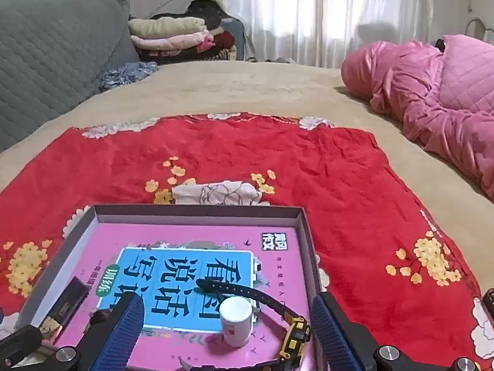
Measured against the black-and-gold lipstick tube, the yellow-black watch falls to the right in the image.
Horizontal move in the image needed to bring the grey shallow box @ column 307, row 249 to the pink book: left.
depth from camera, the grey shallow box @ column 307, row 249 vs the yellow-black watch: farther
